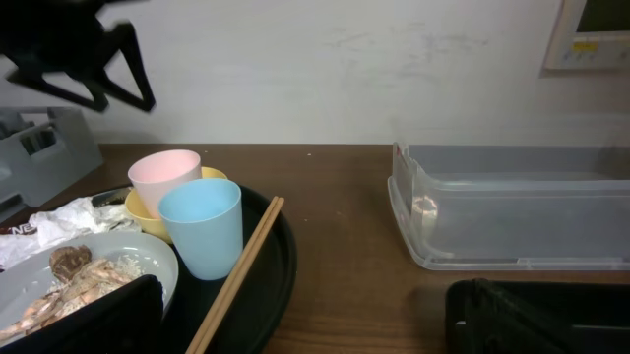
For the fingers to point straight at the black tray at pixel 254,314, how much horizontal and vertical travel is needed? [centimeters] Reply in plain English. For a straight-on approach to the black tray at pixel 254,314, shift the end effector 5.3 centimetres to the left and 16.2 centimetres down.
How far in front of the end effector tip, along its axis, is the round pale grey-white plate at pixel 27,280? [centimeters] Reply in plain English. Depth-wise, along the approach, the round pale grey-white plate lies in front of the fingers by 17.4 centimetres.
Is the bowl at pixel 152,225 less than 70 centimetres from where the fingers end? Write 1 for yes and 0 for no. 1
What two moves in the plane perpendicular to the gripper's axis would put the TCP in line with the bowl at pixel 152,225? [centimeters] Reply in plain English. To line the gripper up with the bowl at pixel 152,225 in its own frame, it should move 17.8 centimetres to the left and 12.5 centimetres down.
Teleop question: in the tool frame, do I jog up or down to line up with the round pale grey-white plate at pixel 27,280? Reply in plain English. In the gripper frame, the vertical direction toward the round pale grey-white plate at pixel 27,280 is down.
